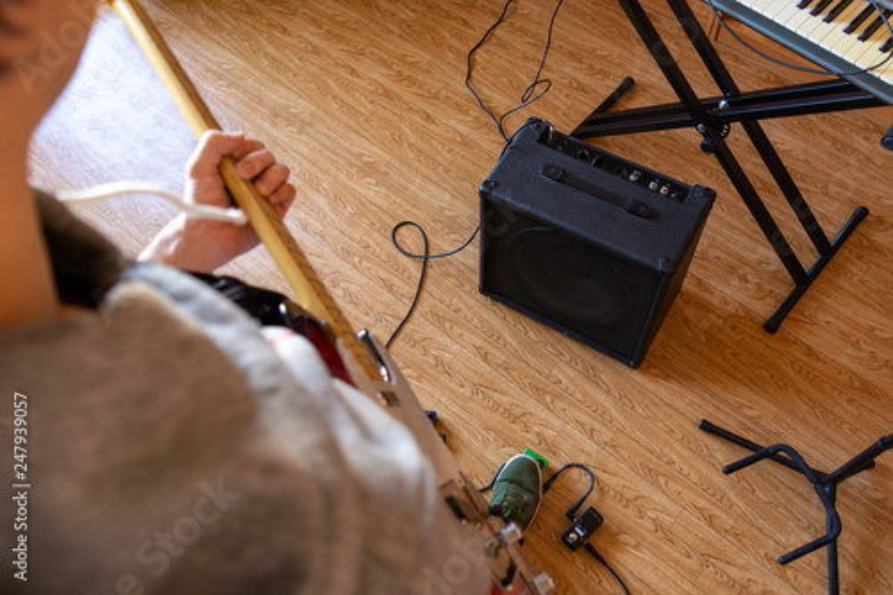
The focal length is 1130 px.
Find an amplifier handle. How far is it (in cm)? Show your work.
Position in the image: (597, 192)
Edges: (543, 168), (652, 215)
Apparent size = sqrt((652 - 543)^2 + (215 - 168)^2) = 119 px
Real size: about 21.5 cm
Distance from the camera = focal length * real size / apparent size = 1130 * 21.5 / 119 = 204.2 cm
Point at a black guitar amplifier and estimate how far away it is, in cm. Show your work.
Position in the image: (586, 240)
Edges: (492, 172), (672, 301)
Apparent size = sqrt((672 - 492)^2 + (301 - 172)^2) = 221 px
Real size: about 40.7 cm
Distance from the camera = focal length * real size / apparent size = 1130 * 40.7 / 221 = 208.1 cm
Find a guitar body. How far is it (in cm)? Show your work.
Position in the image: (452, 479)
Edges: (359, 335), (531, 594)
Apparent size = sqrt((531 - 359)^2 + (594 - 335)^2) = 311 px
Real size: about 35.3 cm
Distance from the camera = focal length * real size / apparent size = 1130 * 35.3 / 311 = 128.3 cm
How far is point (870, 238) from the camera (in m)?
2.47
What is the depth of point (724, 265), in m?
2.44
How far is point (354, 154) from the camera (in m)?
2.67
